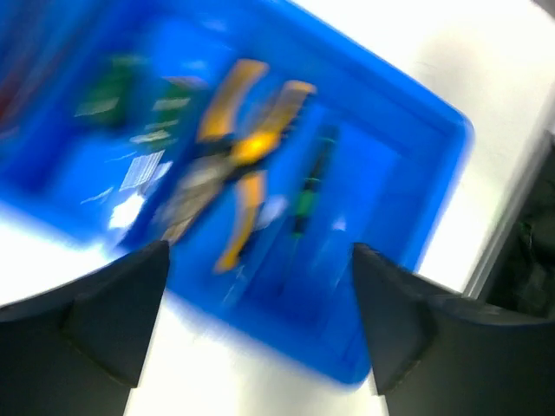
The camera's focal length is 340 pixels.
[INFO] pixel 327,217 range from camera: 29.0cm.
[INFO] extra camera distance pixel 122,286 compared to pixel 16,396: 3.9cm.
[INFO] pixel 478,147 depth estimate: 32.9cm.
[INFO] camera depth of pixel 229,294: 26.8cm.
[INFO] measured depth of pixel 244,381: 27.4cm.
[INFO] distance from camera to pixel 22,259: 24.9cm.
